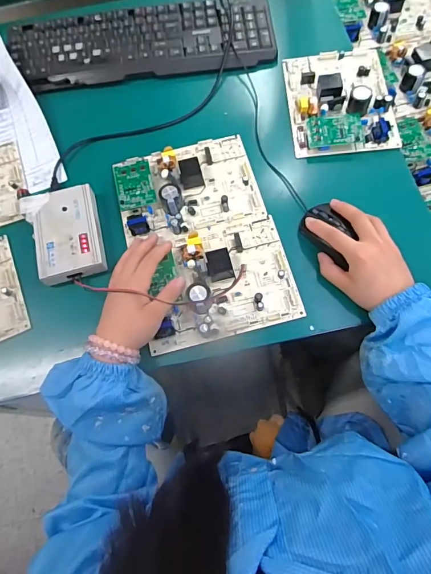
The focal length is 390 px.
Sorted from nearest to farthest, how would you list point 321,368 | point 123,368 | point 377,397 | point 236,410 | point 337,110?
point 123,368 → point 377,397 → point 337,110 → point 321,368 → point 236,410

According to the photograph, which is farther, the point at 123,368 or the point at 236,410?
the point at 236,410

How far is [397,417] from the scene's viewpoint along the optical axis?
46.9 centimetres

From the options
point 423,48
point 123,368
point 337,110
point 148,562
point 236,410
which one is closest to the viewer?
point 148,562

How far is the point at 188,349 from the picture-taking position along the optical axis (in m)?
0.46

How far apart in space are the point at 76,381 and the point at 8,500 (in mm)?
989

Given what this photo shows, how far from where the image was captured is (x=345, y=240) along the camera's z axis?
1.435ft

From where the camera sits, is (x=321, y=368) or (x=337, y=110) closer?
(x=337, y=110)

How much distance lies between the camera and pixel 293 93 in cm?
58.9

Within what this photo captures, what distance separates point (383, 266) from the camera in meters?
0.43

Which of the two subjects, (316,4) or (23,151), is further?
(316,4)

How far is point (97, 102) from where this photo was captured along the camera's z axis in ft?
1.95

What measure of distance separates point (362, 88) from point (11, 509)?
1.34 m

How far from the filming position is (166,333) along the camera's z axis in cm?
44.6

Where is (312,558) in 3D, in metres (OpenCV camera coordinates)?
(0.066, 0.186, 0.265)

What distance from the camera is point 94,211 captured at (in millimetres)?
517

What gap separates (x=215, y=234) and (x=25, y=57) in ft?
1.45

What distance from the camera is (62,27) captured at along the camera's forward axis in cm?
63.9

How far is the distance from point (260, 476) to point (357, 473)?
0.09 meters

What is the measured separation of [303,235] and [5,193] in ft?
1.38

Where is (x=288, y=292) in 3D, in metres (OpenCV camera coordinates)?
(0.089, 0.007, 0.468)

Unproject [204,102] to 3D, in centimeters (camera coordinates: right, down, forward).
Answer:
(-1.6, -28.6, 59.8)

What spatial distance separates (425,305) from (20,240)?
49.8 centimetres
